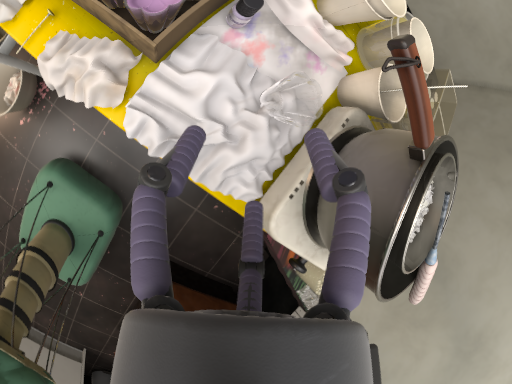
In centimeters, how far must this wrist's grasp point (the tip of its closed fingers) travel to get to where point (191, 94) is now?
10.2

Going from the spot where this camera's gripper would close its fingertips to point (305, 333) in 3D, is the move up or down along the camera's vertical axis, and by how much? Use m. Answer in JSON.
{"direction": "down", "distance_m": 0.039}

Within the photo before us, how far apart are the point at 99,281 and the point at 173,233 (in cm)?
56.9

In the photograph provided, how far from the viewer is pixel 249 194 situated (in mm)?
243

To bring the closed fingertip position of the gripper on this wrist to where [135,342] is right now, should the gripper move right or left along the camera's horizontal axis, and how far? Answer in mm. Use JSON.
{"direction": "left", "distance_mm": 25}

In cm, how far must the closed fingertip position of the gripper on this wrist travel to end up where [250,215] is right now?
3.5

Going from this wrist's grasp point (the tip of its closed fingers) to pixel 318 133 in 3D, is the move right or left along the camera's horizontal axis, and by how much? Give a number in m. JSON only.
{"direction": "right", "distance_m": 0.035}

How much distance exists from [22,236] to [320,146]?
115.8 centimetres

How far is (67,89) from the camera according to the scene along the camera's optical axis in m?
0.133

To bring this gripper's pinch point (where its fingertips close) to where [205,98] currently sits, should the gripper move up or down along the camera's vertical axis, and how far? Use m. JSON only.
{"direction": "up", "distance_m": 0.071}

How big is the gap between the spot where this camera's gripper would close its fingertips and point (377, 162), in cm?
10.4

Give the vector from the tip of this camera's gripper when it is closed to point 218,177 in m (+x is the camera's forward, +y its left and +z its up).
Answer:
(0.086, 0.037, 0.002)

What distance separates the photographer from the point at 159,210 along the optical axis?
72 millimetres

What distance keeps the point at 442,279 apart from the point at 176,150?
0.981 m

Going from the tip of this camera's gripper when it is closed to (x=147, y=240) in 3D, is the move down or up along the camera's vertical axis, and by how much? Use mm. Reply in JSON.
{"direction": "down", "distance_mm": 28}

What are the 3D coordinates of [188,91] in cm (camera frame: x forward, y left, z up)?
(17.2, 6.1, 9.1)

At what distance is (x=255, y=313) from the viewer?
0.171 feet

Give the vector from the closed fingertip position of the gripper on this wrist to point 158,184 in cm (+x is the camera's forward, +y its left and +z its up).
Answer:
(-5.3, 3.6, -1.0)

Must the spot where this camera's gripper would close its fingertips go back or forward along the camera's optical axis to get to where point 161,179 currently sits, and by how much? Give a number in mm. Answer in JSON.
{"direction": "back", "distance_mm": 51}

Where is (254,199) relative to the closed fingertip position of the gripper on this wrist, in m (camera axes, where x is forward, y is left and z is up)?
(0.124, 0.001, -0.021)
